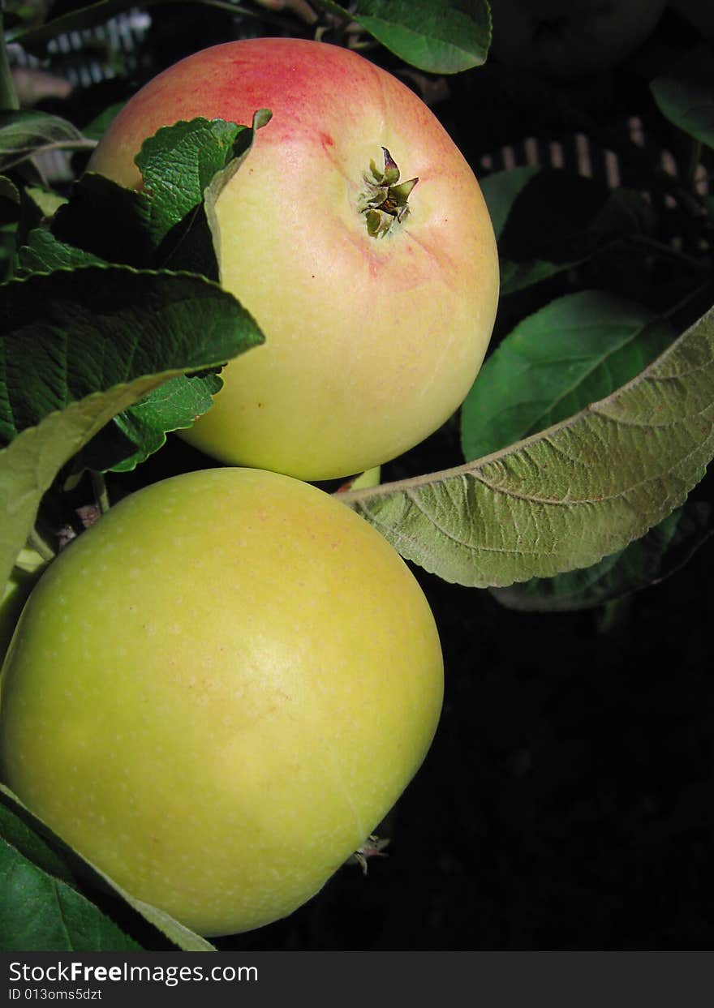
> Please tell me how long the green yellow apple located at 331,253 is.
A) 3.8 cm
B) 7.3 cm
C) 1.0 cm
D) 2.0 cm
B)
> Which is nearer to us in this shot, the green yellow apple located at 331,253 or the large green leaf located at 557,367?
A) the green yellow apple
B) the large green leaf
A)
> What's the distance between the green yellow apple located at 331,253 and the green leaf located at 161,199?
A) 5.8 cm
B) 2.9 cm
C) 0.7 cm
D) 1.4 cm
B)
